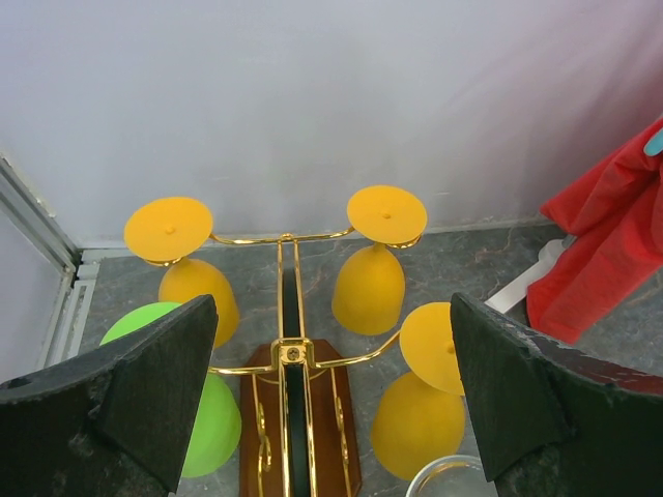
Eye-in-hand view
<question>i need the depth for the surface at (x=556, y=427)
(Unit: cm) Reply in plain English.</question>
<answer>Looking through the camera, the surface at (x=556, y=427) is about 7.6 cm away.</answer>
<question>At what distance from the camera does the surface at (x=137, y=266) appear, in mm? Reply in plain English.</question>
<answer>The surface at (x=137, y=266) sits 627 mm from the camera.</answer>
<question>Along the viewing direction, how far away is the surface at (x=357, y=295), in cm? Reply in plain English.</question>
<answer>The surface at (x=357, y=295) has a depth from the camera of 43.2 cm.</answer>
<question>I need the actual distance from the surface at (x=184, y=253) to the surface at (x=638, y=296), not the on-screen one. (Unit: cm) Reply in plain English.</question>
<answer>Straight-line distance, the surface at (x=184, y=253) to the surface at (x=638, y=296): 67.2 cm.</answer>
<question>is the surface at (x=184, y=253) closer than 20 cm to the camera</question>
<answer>No.</answer>
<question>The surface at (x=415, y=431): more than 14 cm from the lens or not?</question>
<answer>Yes.</answer>
